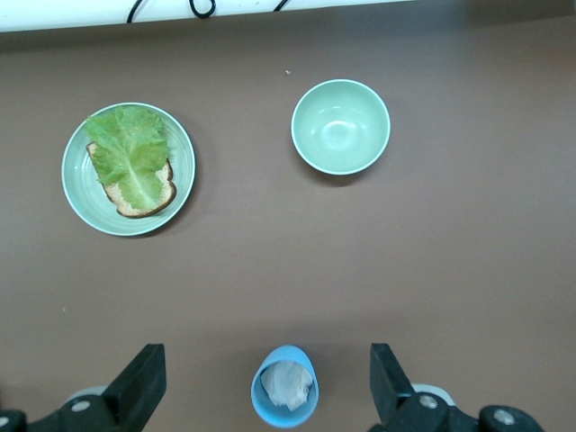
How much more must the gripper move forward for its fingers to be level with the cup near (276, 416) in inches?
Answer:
About 9.4 inches
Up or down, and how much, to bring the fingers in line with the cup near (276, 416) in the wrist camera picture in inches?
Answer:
7.8 inches down
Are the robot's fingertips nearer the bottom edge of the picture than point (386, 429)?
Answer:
No
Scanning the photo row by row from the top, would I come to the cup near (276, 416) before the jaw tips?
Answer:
No
